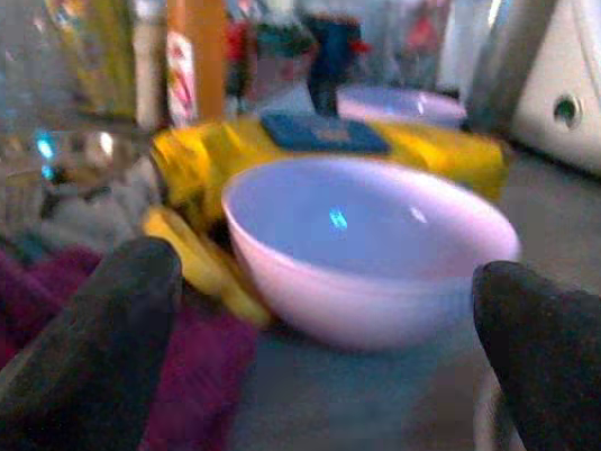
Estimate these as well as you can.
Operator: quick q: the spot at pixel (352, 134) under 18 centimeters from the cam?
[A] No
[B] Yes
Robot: [A]
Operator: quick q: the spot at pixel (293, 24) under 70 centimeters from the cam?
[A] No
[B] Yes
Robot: [B]
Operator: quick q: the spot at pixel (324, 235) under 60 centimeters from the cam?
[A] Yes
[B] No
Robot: [A]
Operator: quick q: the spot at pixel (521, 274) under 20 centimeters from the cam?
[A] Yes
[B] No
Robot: [A]
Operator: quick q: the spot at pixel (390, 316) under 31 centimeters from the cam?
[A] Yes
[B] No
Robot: [A]
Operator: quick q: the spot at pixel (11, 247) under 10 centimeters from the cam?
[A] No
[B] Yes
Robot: [A]
